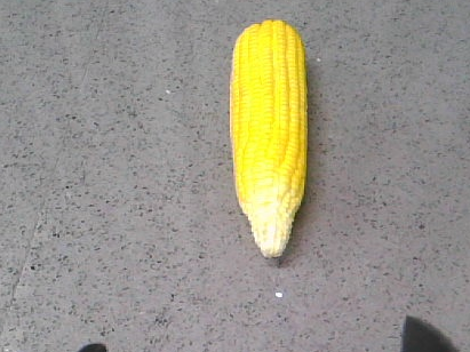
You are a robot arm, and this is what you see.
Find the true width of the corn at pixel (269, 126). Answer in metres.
0.045 metres

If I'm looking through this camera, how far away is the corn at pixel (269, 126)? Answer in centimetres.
33.7 centimetres

